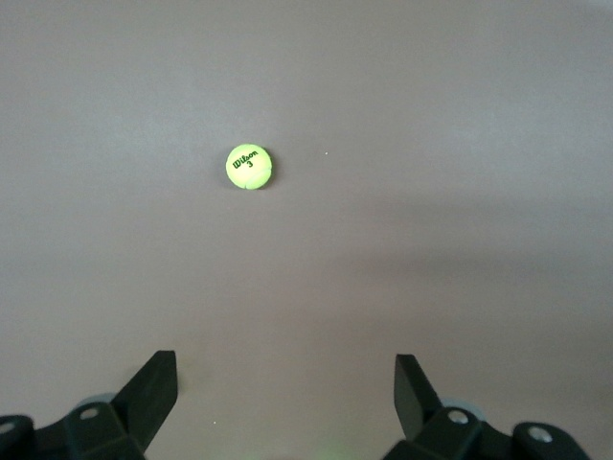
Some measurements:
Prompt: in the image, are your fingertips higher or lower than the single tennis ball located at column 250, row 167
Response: lower

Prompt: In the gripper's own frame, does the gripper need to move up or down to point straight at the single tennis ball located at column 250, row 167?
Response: up

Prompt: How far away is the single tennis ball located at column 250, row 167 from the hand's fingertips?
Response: 42.1 centimetres

